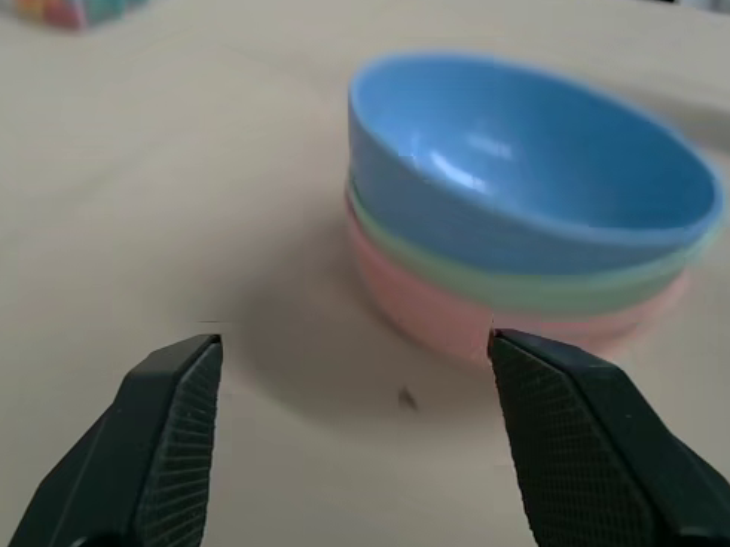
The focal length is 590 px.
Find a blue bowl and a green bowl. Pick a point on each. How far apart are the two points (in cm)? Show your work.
Blue bowl: pixel (503, 165), depth ≈ 27.4 cm
Green bowl: pixel (602, 292), depth ≈ 18.4 cm
Offset in the image plane ≈ 6.1 cm
Depth offset = 27.4 − 18.4 = 9.0 cm
Total distance = √(offset in the image plane² + depth offset²) = √(6.1² + 9.0²) = 10.9 cm
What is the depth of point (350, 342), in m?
0.25
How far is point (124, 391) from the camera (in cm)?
7.5
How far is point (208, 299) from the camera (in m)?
0.27
